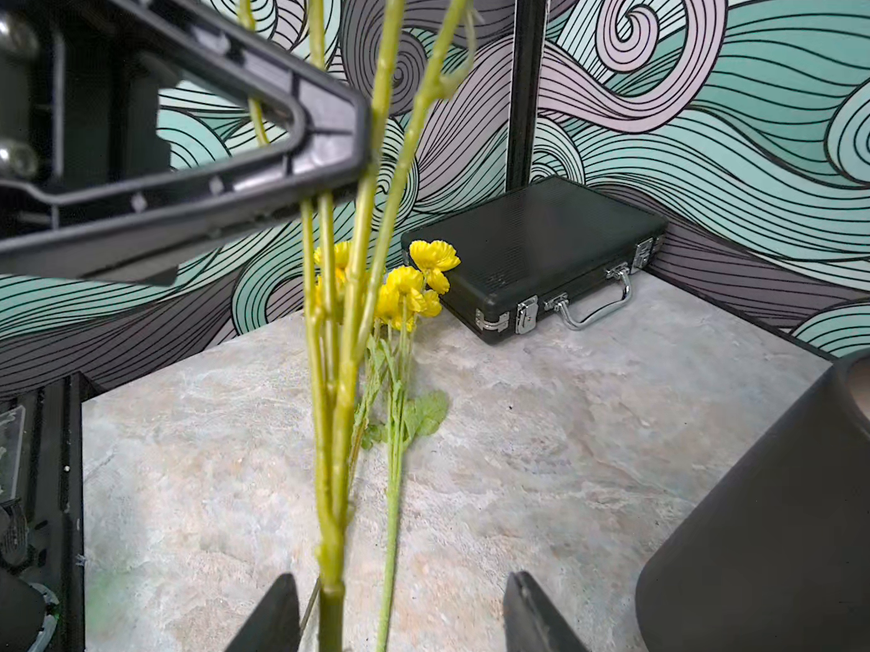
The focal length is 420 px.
Horizontally speaking, is the black vase at (813,580) right of the tool tip? Reply YES or NO.
Answer: YES
How far is the black vase at (813,580) in front of your fingers, counting only the gripper's forward direction?
Answer: 55 millimeters
